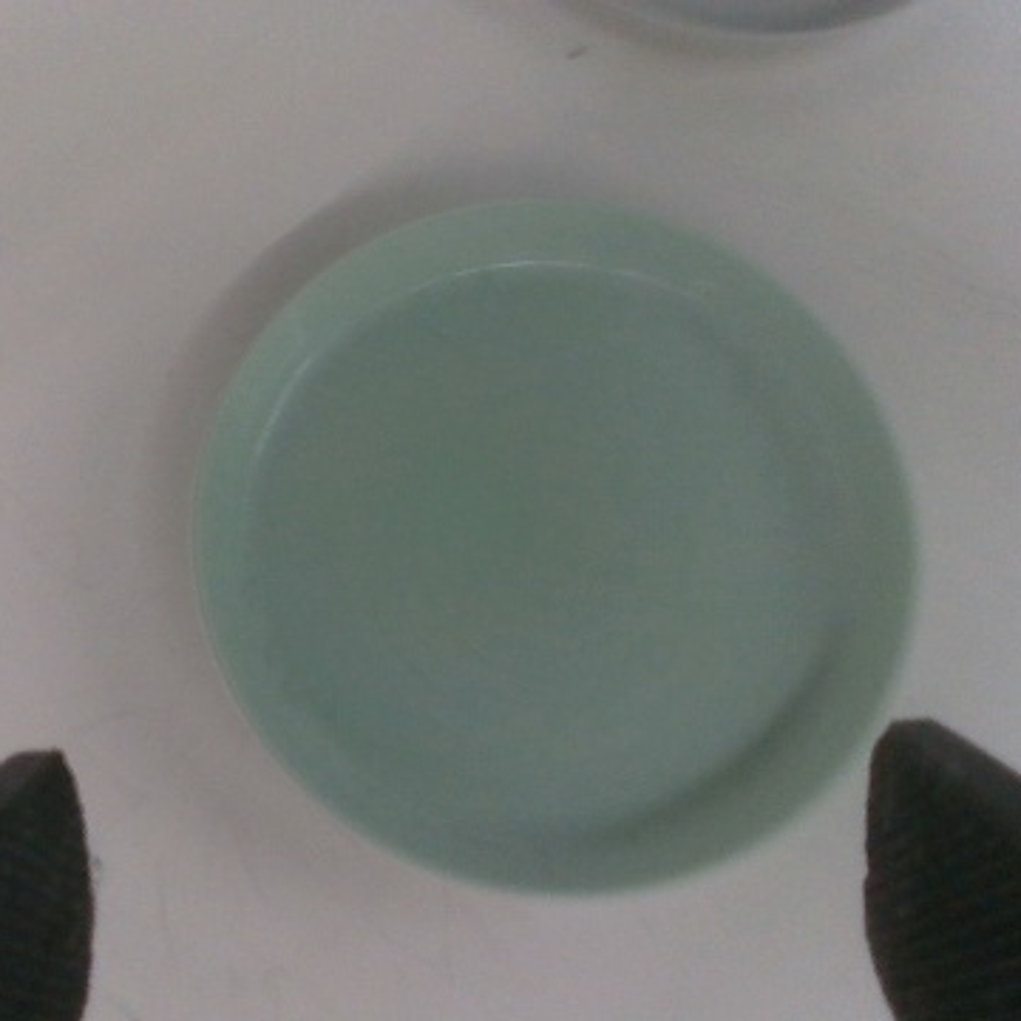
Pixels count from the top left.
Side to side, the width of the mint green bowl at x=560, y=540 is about 20.0 cm.
